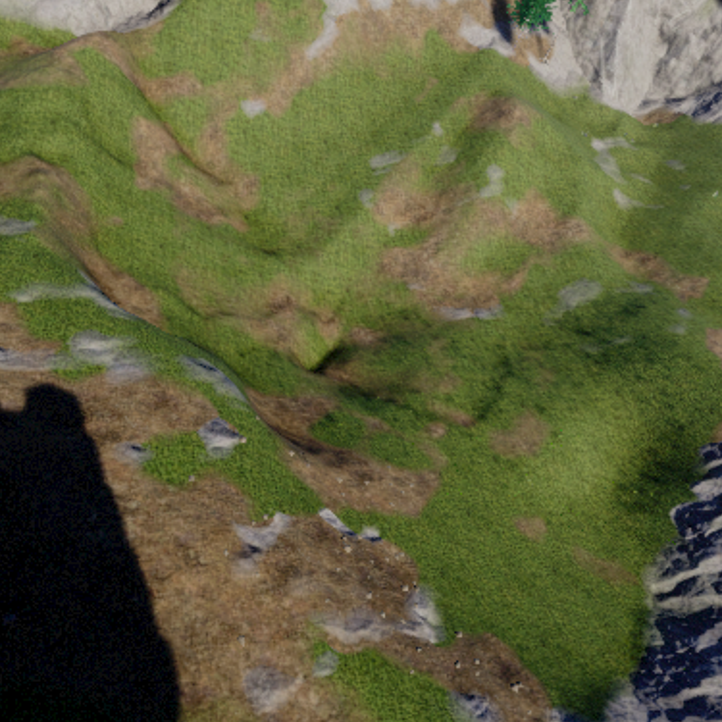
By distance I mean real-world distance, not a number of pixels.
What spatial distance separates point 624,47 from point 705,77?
10.2 meters

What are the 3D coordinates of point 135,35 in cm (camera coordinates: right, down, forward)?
(-1755, -2526, 4714)

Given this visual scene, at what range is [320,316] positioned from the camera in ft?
141

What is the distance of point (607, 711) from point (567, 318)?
2789 cm

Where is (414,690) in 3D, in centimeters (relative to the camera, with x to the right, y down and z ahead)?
(169, 1053, 1982)

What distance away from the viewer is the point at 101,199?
122ft

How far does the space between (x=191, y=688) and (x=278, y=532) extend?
21.0ft

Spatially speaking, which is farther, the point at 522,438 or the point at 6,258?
the point at 522,438

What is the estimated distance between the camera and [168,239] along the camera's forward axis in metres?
38.9

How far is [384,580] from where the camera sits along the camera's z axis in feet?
78.7

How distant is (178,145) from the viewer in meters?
45.6

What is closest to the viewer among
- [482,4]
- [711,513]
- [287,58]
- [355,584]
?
[355,584]

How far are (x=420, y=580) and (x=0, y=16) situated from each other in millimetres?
47580

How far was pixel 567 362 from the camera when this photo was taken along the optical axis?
4176 centimetres

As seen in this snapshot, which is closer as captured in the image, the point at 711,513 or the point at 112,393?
the point at 112,393

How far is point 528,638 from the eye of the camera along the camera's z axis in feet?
83.8

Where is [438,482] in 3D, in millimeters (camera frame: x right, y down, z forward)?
(3863, 6164, 31539)

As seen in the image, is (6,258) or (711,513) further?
(711,513)

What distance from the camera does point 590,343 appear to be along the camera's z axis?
4299 centimetres

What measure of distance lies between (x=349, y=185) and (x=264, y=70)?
40.4 feet

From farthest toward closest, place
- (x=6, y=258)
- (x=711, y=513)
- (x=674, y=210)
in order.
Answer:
(x=674, y=210), (x=711, y=513), (x=6, y=258)

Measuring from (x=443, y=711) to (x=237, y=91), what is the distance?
45932mm

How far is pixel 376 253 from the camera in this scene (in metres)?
47.1
